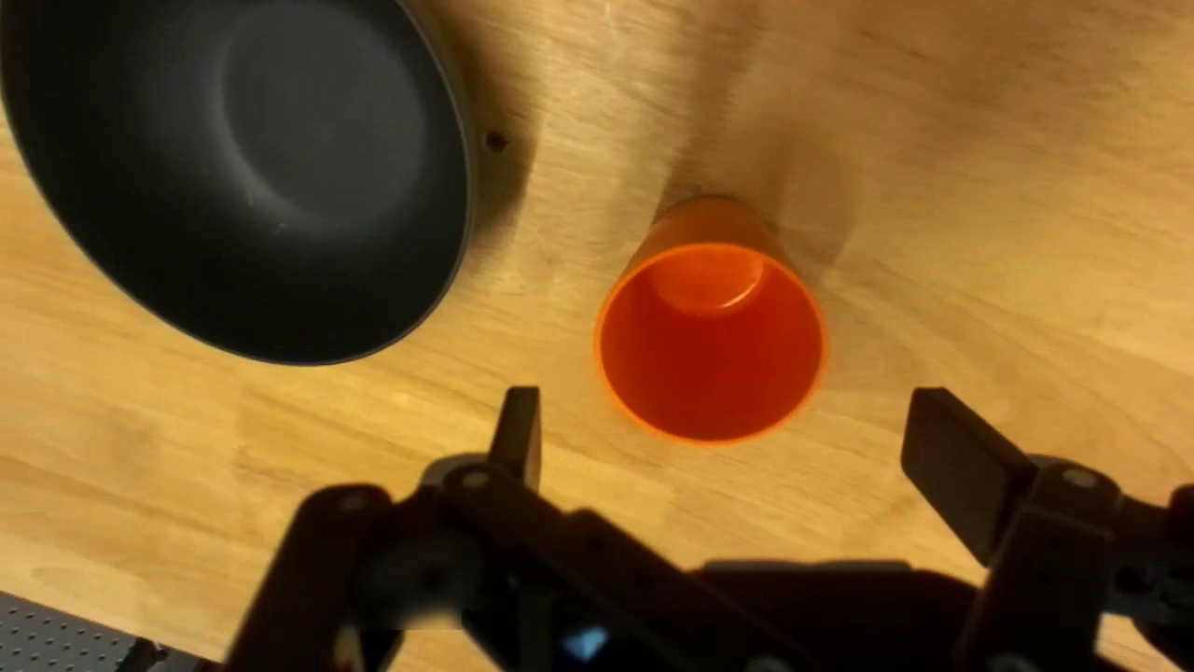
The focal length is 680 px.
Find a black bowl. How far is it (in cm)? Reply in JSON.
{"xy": [238, 127], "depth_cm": 30.2}
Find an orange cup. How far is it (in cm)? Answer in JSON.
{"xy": [711, 328], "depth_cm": 29.6}
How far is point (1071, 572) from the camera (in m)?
0.086
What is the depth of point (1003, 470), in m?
0.125
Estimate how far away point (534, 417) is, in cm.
14.0
